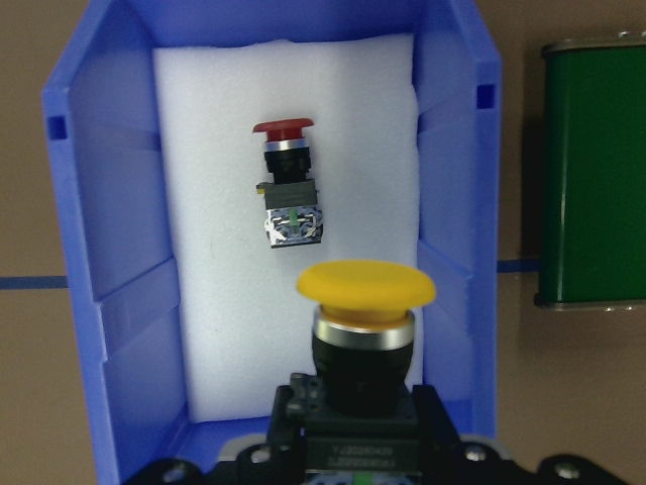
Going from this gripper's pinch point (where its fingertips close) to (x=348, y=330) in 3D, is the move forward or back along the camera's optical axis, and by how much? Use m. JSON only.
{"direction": "back", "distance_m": 0.024}

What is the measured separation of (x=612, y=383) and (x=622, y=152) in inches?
8.00

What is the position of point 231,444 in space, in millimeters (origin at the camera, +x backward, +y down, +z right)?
(-116, 49, -23)

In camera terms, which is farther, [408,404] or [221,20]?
[221,20]

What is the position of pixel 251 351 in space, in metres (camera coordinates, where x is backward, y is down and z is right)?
(-0.335, 0.076, -0.053)

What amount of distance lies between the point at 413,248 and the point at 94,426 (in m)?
0.217

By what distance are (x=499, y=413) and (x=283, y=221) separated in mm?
245

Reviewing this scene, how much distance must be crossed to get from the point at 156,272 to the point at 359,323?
0.192m

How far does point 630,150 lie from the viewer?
0.281m

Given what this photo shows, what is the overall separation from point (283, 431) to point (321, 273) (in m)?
0.052

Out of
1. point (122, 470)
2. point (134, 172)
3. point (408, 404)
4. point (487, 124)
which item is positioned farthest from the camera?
point (134, 172)

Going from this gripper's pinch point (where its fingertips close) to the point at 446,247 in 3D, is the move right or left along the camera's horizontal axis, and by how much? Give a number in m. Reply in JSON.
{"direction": "right", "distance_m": 0.056}

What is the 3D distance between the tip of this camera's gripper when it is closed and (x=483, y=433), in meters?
0.106

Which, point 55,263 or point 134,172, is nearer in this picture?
point 134,172

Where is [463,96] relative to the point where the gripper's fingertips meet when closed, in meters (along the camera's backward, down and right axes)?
(-0.061, -0.127, 0.053)

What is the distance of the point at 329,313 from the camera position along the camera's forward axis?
14.5 centimetres

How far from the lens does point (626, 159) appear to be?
281 mm

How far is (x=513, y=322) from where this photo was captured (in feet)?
1.214

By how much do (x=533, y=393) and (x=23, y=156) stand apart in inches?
17.09

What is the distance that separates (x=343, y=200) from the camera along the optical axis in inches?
12.56

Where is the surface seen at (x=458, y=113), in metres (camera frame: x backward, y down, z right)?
(-0.230, -0.064, 0.065)

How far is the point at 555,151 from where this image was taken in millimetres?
283

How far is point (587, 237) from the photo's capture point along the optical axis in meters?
0.288

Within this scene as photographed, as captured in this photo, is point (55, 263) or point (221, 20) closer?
point (221, 20)

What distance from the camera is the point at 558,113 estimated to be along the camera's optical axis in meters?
0.279

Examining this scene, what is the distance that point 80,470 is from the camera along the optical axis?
1.255ft

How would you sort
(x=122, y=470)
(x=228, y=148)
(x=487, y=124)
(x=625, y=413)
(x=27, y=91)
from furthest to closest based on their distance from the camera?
(x=625, y=413) > (x=27, y=91) > (x=228, y=148) > (x=122, y=470) > (x=487, y=124)
